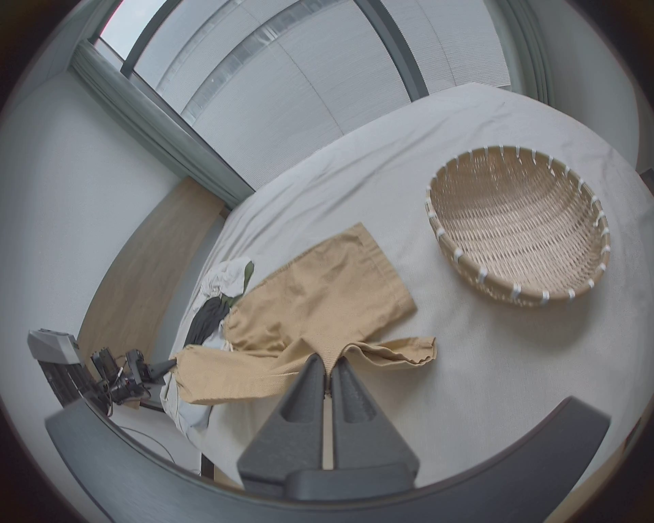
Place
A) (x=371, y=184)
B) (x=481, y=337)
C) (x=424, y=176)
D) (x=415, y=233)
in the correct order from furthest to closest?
(x=371, y=184) > (x=424, y=176) > (x=415, y=233) > (x=481, y=337)

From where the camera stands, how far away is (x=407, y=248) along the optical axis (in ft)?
0.965

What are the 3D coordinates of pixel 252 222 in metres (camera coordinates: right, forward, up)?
(-0.374, 0.837, 0.196)

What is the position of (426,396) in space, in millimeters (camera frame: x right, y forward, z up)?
(122, 165, -164)

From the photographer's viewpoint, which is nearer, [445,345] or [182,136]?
[445,345]

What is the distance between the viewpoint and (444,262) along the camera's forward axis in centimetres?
24.0

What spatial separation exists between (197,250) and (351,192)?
3.706ft

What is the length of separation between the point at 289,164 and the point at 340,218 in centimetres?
99.1

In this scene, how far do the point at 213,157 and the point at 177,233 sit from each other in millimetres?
589

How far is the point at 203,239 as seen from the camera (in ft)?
3.654

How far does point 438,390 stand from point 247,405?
0.363 meters

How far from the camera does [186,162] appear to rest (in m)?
0.965

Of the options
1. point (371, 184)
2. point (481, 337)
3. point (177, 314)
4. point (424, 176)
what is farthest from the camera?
point (177, 314)

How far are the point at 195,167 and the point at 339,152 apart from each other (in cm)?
106.5

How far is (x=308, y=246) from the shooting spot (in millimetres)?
463

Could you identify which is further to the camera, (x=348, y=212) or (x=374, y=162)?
(x=374, y=162)

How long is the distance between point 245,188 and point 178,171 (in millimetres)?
569

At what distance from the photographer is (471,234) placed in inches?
9.12

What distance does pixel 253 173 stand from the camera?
1228 millimetres

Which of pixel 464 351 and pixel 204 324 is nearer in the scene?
pixel 464 351

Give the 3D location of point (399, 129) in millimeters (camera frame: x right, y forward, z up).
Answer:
(288, 573, 529)

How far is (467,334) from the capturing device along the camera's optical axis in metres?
0.174

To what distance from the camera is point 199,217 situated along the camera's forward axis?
108.4 cm
